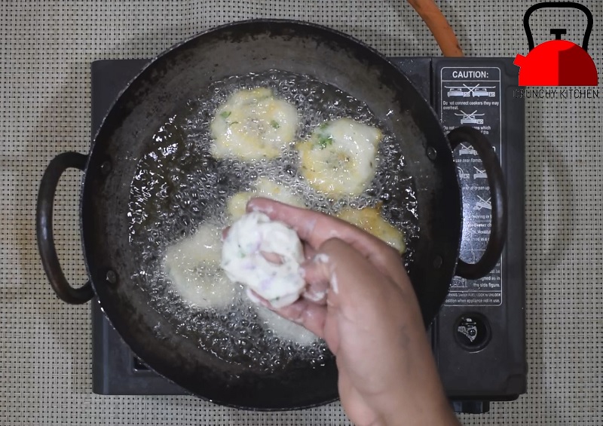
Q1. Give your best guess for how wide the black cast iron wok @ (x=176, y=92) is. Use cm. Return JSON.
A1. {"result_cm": 30.0}

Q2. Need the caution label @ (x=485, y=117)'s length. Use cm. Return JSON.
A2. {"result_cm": 19.0}

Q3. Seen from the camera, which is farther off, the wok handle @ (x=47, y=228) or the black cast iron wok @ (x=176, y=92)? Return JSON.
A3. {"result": "black cast iron wok"}

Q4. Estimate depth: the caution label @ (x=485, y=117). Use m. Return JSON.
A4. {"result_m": 0.582}

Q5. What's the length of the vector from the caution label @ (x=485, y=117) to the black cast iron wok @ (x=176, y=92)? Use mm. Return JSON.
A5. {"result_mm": 249}

